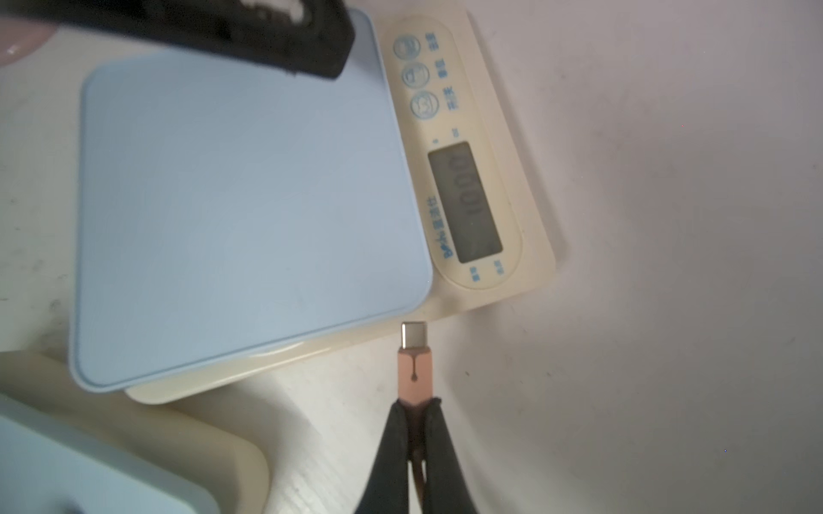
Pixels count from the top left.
1. Judging by the image, how wide do you think the dark display is? Report lengths in millimetres.
21 millimeters
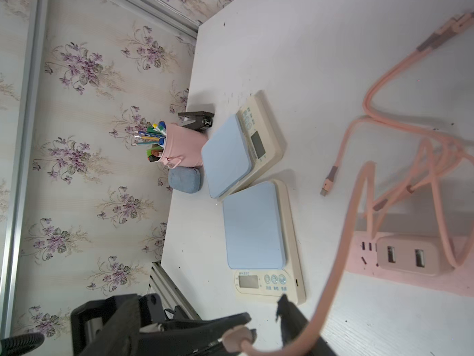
2. Judging by the image, how wide do you think the plug located at column 410, row 253 is? Report lengths in millimetres.
30 millimeters
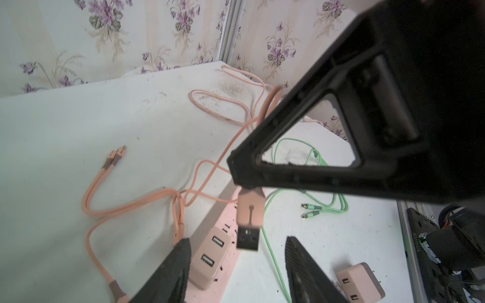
3. Judging by the image, how wide do you think the charging adapter located at column 206, row 262 is? Report lengths in millimetres.
25 millimeters
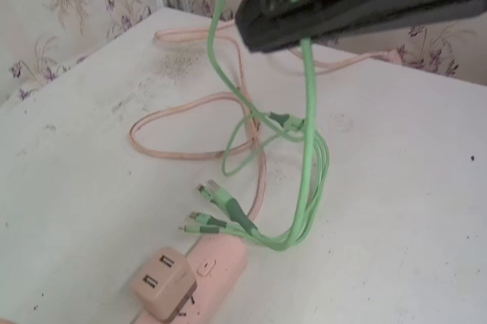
4. Judging by the image, how wide do you think the beige plug adapter is? Report lengths in millimetres.
44 millimeters
